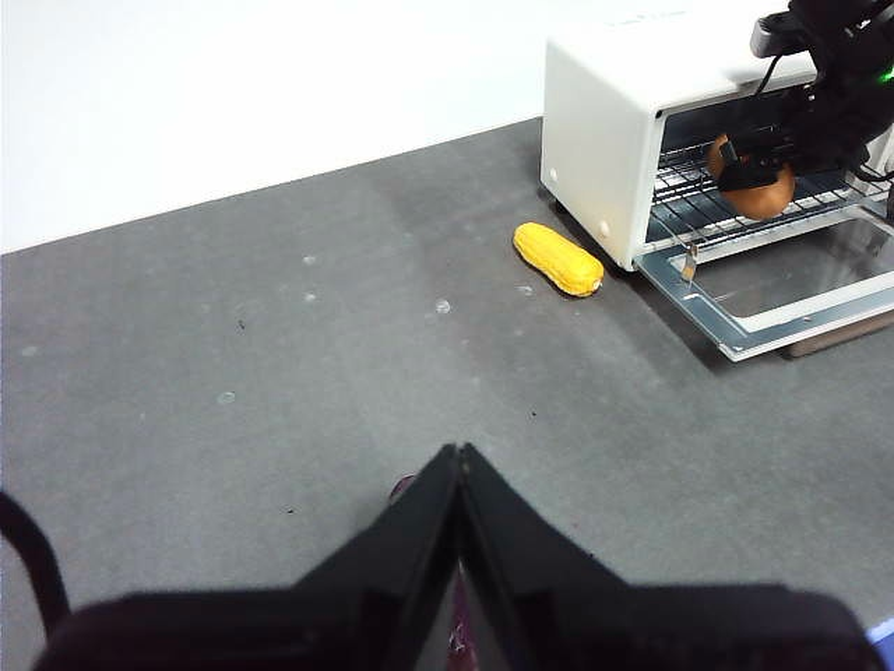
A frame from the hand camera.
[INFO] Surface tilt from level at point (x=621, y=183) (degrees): 89
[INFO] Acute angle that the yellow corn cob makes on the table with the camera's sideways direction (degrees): 58
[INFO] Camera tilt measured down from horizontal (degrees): 43
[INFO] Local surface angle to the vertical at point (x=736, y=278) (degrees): 89
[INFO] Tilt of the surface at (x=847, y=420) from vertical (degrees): 90
